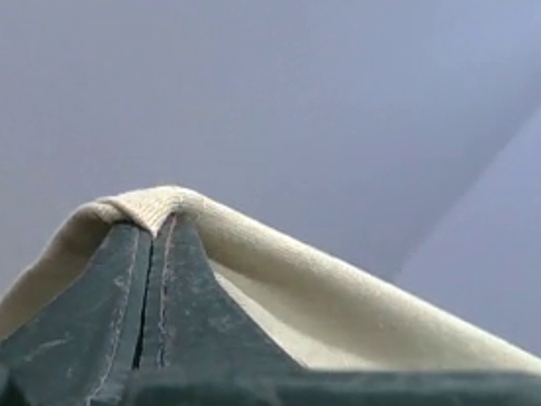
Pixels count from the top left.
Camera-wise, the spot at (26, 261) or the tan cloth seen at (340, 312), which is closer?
The tan cloth seen at (340, 312).
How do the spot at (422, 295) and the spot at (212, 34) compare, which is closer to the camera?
The spot at (212, 34).
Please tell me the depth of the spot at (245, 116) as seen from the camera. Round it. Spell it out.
Thirty-eight inches.
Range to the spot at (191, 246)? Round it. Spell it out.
Five inches.
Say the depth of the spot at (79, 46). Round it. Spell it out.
Thirty-three inches.
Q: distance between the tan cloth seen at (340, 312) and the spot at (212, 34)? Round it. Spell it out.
Twenty-eight inches.
